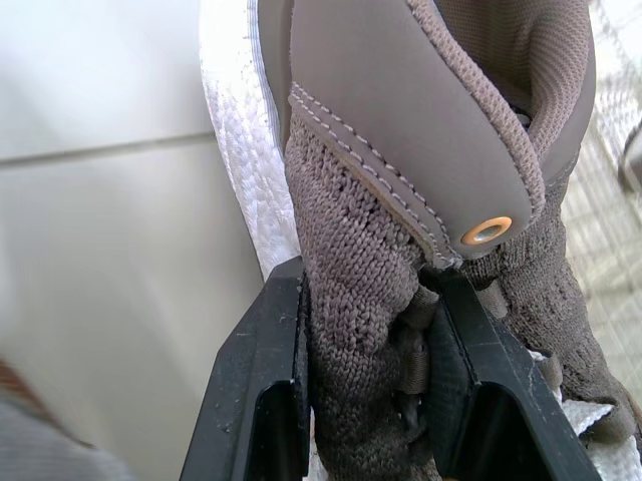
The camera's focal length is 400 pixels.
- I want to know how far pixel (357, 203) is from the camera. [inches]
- Around 2.4in
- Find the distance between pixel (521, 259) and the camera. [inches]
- Around 3.3in
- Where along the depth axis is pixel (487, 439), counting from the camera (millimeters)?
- Around 63mm
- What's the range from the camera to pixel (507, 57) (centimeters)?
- Around 8.0cm
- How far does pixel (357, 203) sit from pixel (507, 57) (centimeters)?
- Around 4.8cm
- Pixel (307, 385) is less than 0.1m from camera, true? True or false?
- True
